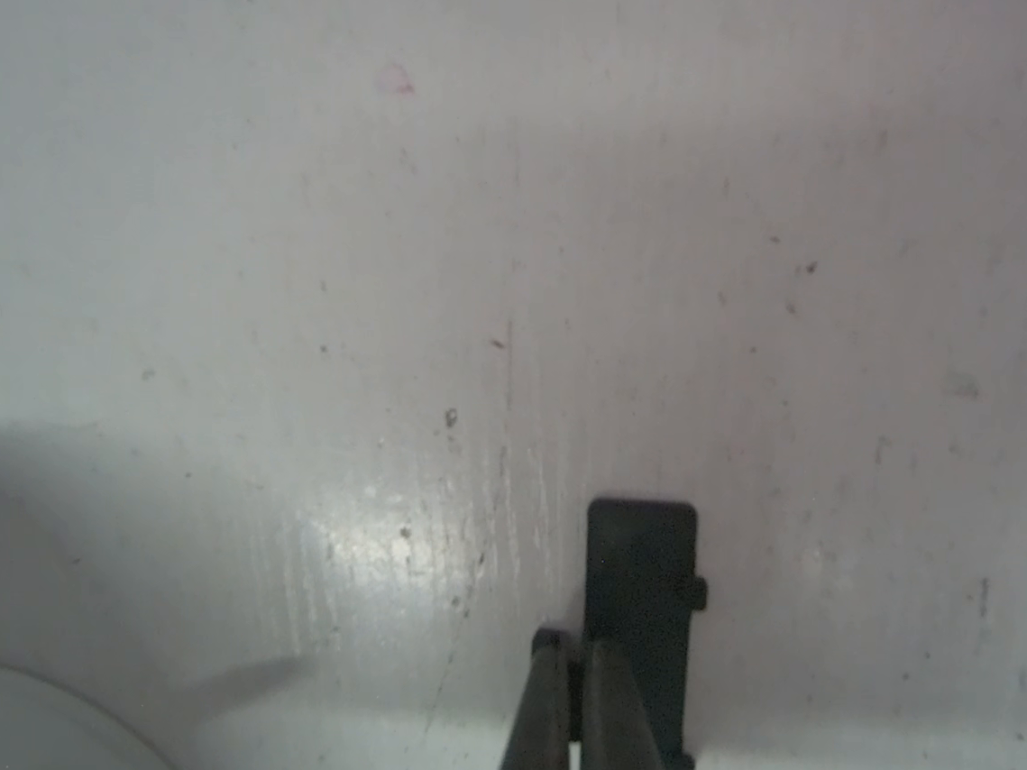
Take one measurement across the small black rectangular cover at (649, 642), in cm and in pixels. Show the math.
Actual span ≈ 1.6 cm
Edges: (582, 639), (689, 644)
Span in pixels = √((689 − 582)² + (644 − 639)²) = 107 px
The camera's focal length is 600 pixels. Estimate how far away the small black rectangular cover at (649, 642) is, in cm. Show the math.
Depth = focal length × actual span / span in pixels = 600 × 1.6 / 107 = 9.0 cm
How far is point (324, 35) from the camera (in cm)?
8.5
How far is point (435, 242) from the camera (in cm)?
8.8
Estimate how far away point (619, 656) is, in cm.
8.8
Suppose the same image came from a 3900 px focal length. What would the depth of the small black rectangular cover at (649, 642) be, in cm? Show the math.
Depth = focal length × actual span / span in pixels = 3900 × 1.6 / 107 = 58.3 cm
